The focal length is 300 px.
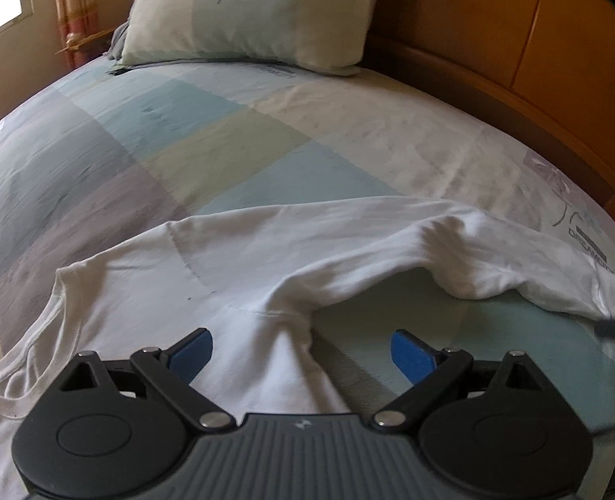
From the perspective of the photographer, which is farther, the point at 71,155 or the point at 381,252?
the point at 71,155

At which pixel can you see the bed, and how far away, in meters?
(234, 125), 0.363 meters

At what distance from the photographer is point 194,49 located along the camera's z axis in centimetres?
50.6

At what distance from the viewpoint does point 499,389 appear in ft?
0.206

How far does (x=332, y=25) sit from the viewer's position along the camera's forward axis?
405 millimetres

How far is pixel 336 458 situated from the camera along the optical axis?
49 millimetres

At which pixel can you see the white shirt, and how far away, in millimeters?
(265, 272), 230 millimeters

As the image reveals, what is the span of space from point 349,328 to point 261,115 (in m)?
0.311

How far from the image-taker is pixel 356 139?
355 mm

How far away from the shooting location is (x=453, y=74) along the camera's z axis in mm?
439

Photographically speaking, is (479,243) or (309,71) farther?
(309,71)

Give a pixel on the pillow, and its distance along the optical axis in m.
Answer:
[246,28], 0.440 m

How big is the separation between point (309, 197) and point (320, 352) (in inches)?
5.91

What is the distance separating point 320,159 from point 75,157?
1.182ft

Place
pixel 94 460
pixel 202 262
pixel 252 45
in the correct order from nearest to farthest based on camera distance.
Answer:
pixel 94 460, pixel 202 262, pixel 252 45

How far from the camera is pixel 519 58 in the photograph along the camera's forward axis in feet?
1.128

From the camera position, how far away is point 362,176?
310mm

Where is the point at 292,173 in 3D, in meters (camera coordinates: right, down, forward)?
(-0.015, -0.081, 0.307)

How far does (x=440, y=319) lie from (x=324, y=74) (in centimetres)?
47.3

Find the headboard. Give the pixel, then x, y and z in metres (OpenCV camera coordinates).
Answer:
(505, 73), at (0.361, -0.326, 0.380)

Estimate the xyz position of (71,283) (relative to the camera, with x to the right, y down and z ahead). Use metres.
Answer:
(-0.203, 0.027, 0.196)
